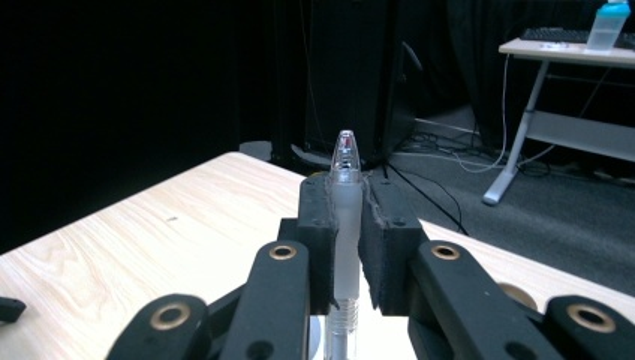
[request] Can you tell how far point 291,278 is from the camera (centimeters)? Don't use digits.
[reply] six centimetres
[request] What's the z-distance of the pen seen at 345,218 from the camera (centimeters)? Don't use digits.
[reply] ten centimetres
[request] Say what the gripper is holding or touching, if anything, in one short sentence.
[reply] The gripper is holding a clear pen.
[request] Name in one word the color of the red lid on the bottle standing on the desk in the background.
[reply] Blue
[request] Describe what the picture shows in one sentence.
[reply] A black robot gripper holds a clear pen upright over a light wood-grain table, with dark curtains, cables on a grey floor and another desk in the background.
